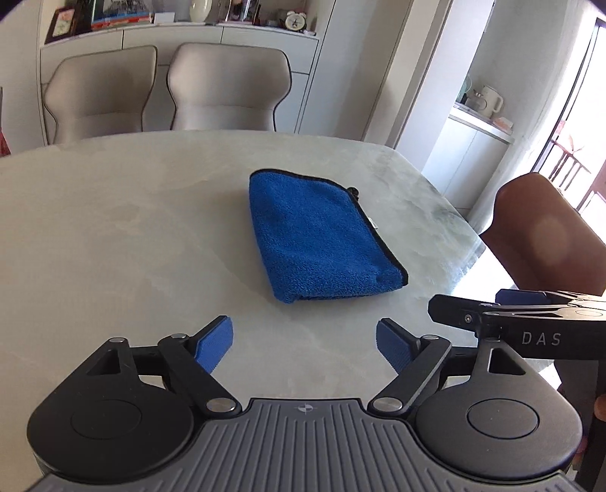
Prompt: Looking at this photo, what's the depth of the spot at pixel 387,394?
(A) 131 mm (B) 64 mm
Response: B

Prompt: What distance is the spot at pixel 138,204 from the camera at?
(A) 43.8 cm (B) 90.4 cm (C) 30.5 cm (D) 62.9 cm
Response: C

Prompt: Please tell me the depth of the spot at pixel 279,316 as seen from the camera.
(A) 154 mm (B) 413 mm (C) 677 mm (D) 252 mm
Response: D

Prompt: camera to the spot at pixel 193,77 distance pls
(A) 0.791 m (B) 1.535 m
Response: A

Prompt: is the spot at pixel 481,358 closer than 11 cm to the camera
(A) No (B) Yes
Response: B

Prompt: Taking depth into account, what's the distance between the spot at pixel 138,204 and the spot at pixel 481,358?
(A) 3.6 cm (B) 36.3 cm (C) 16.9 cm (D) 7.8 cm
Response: B

